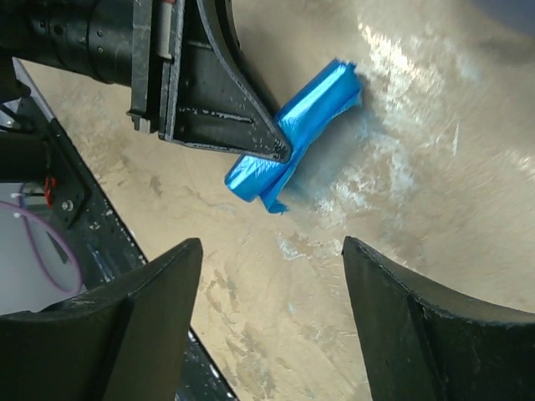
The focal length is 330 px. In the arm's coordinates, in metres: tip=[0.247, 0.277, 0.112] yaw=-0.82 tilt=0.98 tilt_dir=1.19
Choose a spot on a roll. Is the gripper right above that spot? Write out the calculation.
Roll: pixel (292, 134)
Where the gripper would land: (347, 227)
Gap right in the picture ~ -0.027 m
Gap up in the picture ~ 0.063 m
Picture right, in the arm's axes = (cos(yaw), sin(yaw)) = (cos(-0.82), sin(-0.82)) = (0.682, -0.731)
Picture up, in the arm's axes = (-sin(yaw), cos(yaw)) = (0.731, 0.682)
Move = gap right * picture right + gap up * picture up = -0.027 * (0.682, -0.731) + 0.063 * (0.731, 0.682) = (0.028, 0.063) m
Goal = tip + move = (0.247, 0.277) + (0.028, 0.063) = (0.275, 0.340) m
Distance to move = sqrt(0.028**2 + 0.063**2) = 0.069 m
Lined up (within 0.02 m)? 0.069 >= 0.02, so no
